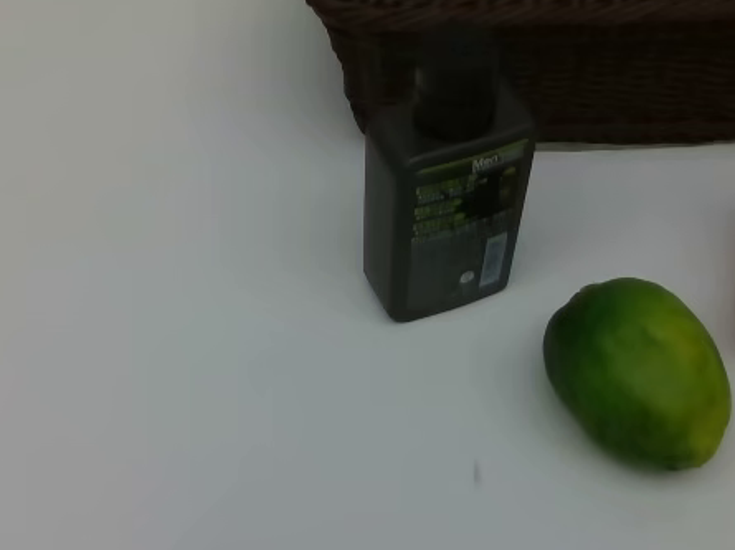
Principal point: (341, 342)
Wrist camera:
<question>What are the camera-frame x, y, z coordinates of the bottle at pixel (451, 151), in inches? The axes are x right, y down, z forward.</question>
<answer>1.4, -2.4, 12.9</answer>
